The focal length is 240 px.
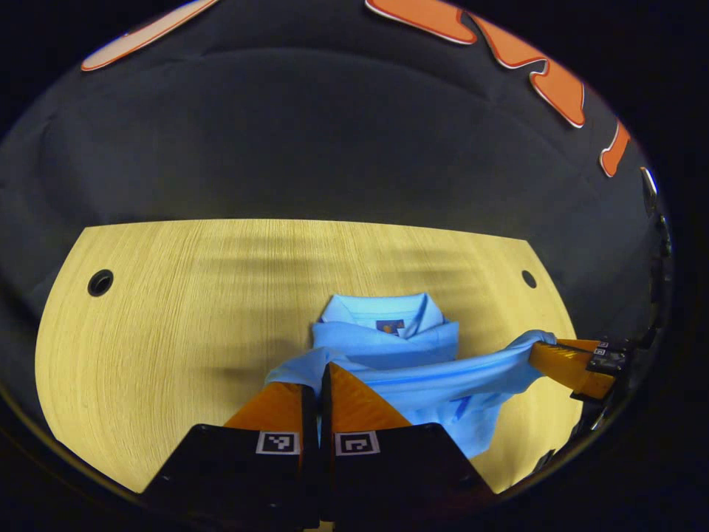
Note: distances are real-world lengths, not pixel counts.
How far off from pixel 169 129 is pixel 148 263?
0.239 metres

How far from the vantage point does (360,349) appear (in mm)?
272

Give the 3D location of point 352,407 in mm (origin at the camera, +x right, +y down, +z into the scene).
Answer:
(2, 72, 89)

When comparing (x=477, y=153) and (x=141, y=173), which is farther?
(x=477, y=153)

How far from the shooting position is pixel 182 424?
146mm

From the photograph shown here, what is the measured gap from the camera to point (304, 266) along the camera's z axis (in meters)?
0.346

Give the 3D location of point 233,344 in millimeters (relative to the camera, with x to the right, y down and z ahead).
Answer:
(-140, 106, 238)

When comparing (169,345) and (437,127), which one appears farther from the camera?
(437,127)

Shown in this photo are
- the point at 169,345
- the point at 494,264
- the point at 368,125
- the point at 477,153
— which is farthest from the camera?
the point at 494,264

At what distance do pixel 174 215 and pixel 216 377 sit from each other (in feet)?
1.037

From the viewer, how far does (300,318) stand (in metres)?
0.288

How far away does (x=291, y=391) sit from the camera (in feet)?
0.330

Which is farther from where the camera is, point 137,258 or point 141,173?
point 137,258

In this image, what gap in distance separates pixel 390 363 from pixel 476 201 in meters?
0.388

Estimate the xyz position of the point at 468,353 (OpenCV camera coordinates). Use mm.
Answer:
(178, 146, 307)

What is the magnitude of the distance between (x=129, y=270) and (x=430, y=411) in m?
0.484

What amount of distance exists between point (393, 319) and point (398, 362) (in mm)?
71

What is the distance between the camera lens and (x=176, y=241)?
1.026 ft

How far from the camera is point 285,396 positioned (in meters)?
0.095

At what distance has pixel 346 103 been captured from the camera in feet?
0.748

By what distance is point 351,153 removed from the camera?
0.299 m

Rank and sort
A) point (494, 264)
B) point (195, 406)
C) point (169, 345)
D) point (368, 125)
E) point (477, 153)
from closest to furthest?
point (195, 406) → point (169, 345) → point (368, 125) → point (477, 153) → point (494, 264)
